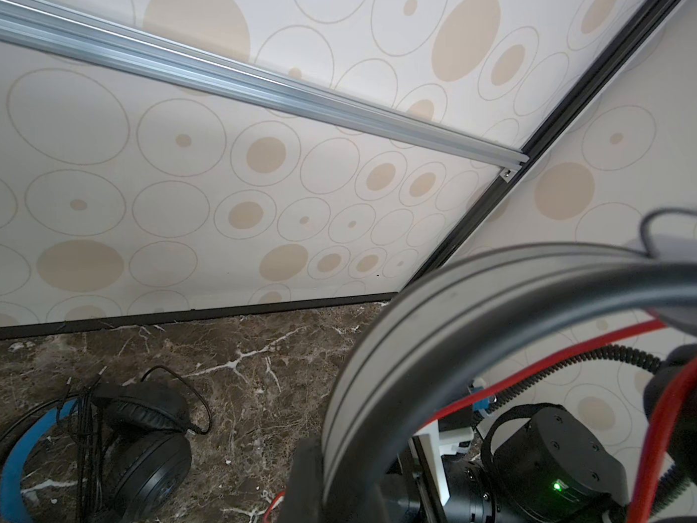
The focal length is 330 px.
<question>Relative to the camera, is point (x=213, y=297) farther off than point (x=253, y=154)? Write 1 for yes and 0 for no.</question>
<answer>1</answer>
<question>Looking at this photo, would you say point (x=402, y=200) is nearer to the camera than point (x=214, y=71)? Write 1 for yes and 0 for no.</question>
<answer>0</answer>
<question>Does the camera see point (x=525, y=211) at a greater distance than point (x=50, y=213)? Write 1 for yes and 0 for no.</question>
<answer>1</answer>
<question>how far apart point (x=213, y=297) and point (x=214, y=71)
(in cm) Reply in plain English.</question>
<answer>My estimate is 42.5 cm.</answer>
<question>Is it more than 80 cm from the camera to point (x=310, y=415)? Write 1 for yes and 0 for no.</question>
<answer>0</answer>
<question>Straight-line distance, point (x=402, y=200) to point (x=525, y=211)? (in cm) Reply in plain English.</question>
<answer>Roughly 27.8 cm.</answer>
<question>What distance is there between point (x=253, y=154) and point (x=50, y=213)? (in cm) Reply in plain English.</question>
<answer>Somewhere around 26.5 cm.</answer>
